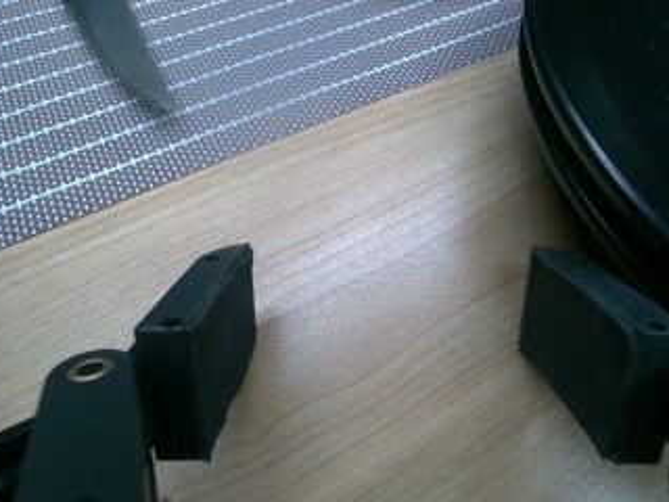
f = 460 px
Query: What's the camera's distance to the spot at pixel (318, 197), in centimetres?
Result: 12.6cm
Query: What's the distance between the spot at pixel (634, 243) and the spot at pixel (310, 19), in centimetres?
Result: 13.6cm
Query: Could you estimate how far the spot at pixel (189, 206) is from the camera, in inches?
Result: 4.9in
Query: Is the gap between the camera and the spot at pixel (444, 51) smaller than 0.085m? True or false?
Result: False
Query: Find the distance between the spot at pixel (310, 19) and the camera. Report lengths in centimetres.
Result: 16.6cm
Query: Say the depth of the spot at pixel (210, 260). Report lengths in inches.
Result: 3.5in
